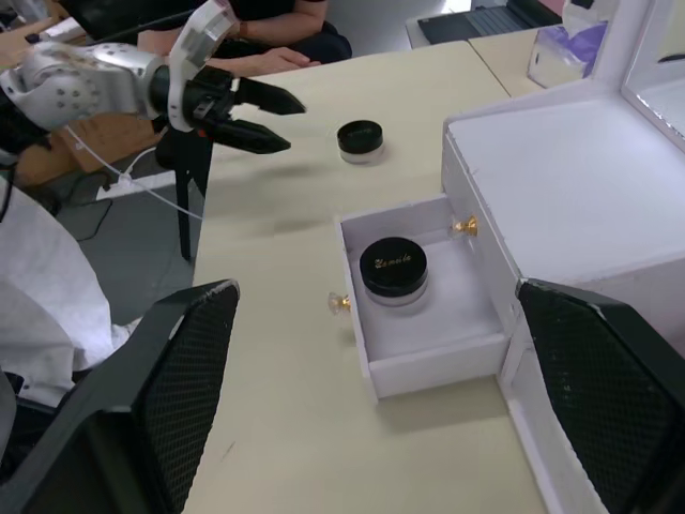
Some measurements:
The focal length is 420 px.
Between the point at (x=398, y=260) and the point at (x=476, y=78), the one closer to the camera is the point at (x=398, y=260).
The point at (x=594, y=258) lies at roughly 21.5 centimetres from the camera.
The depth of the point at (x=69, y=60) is 37.5 centimetres.
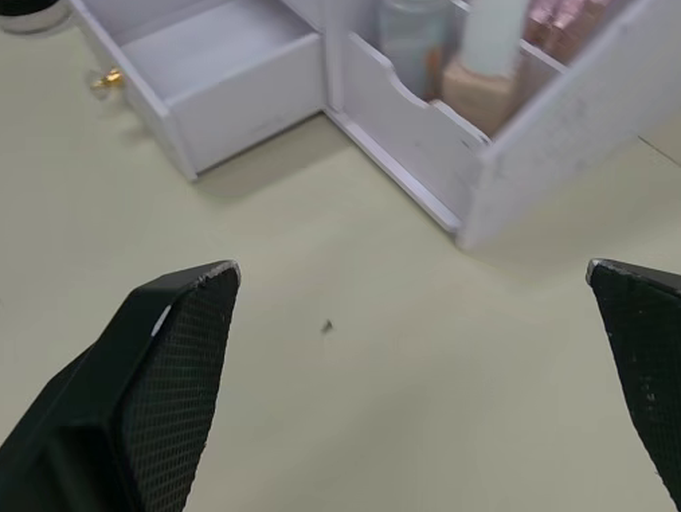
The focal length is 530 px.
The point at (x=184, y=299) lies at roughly 7.6 centimetres from the camera.
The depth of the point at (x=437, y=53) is 24.5 centimetres.
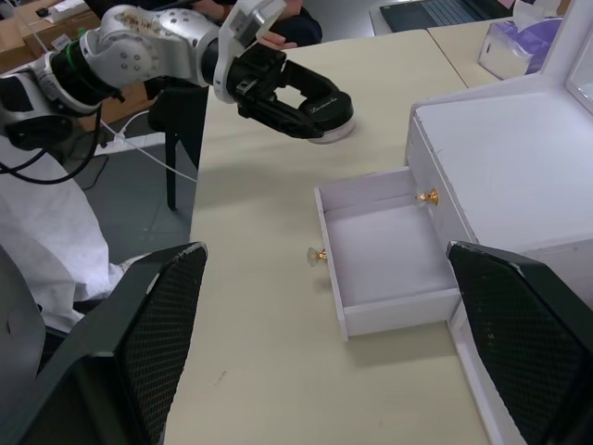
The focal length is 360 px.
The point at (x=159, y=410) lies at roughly 7.1 centimetres from the camera.
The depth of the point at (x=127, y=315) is 6.0 centimetres.
